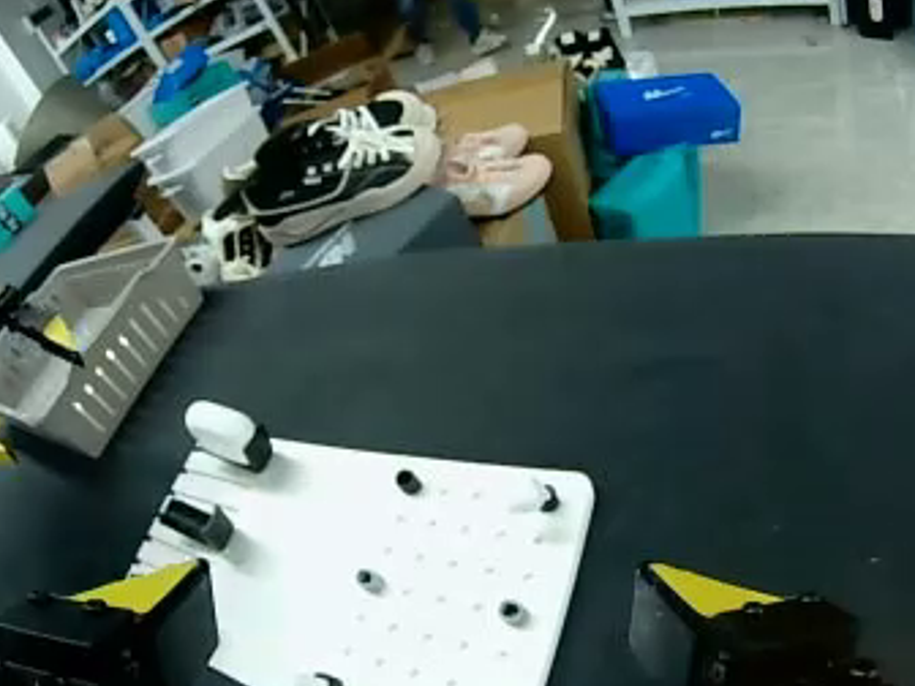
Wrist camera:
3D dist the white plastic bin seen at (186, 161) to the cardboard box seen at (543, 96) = 44.7 inches
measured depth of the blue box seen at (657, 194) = 44.6 inches
